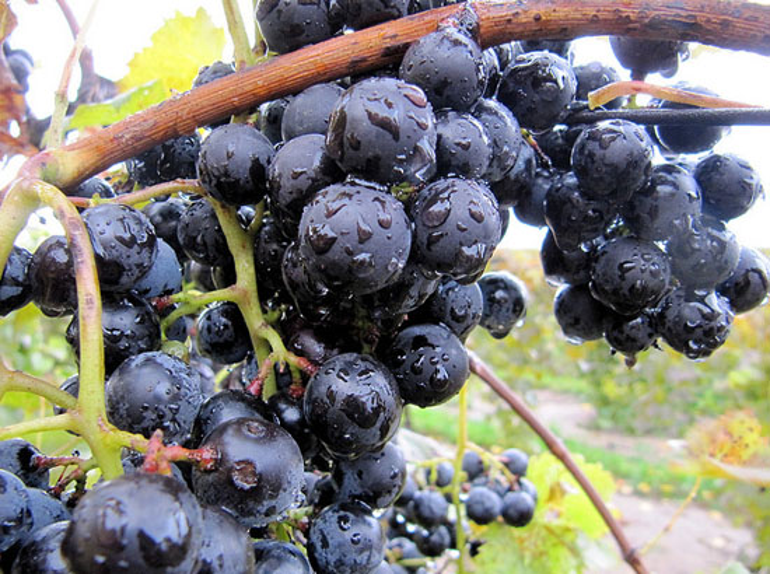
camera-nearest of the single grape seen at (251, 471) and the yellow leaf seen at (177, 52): The single grape.
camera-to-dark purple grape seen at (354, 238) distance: 14 cm.
